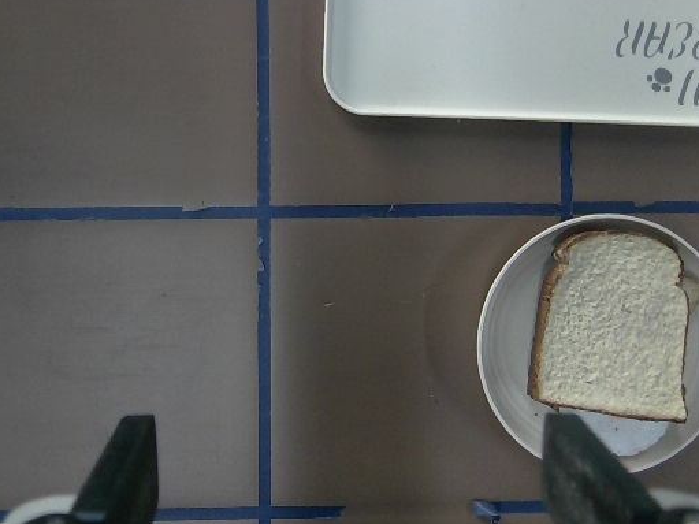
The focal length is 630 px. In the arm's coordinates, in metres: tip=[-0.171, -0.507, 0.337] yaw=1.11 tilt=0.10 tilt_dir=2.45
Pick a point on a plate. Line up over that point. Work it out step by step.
Plate: pixel (642, 446)
Spot straight below the gripper: (301, 272)
Offset right in the image ~ 0.262 m
Offset up in the image ~ -0.136 m
Image right, in the arm's axes = (cos(yaw), sin(yaw)) = (cos(1.11), sin(1.11)) = (0.445, 0.896)
Image up, in the arm's axes = (-sin(yaw), cos(yaw)) = (-0.896, 0.445)
Move = offset right * image right + offset up * image up = 0.262 * (0.445, 0.896) + (-0.136) * (-0.896, 0.445) = (0.238, 0.174) m
Target = tip + move = (-0.171, -0.507) + (0.238, 0.174) = (0.067, -0.333) m
Length of the move = sqrt(0.238**2 + 0.174**2) = 0.295 m
Lined up to begin with (within 0.02 m)? 0.295 >= 0.02, so no
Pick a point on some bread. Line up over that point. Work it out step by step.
Bread: pixel (609, 348)
Spot straight below the gripper: (301, 272)
Offset right in the image ~ 0.227 m
Offset up in the image ~ -0.055 m
Image right, in the arm's axes = (cos(yaw), sin(yaw)) = (cos(1.11), sin(1.11)) = (0.445, 0.896)
Image up, in the arm's axes = (-sin(yaw), cos(yaw)) = (-0.896, 0.445)
Move = offset right * image right + offset up * image up = 0.227 * (0.445, 0.896) + (-0.055) * (-0.896, 0.445) = (0.150, 0.179) m
Target = tip + move = (-0.171, -0.507) + (0.150, 0.179) = (-0.021, -0.328) m
Length of the move = sqrt(0.150**2 + 0.179**2) = 0.234 m
Lined up to begin with (within 0.02 m)? 0.234 >= 0.02, so no
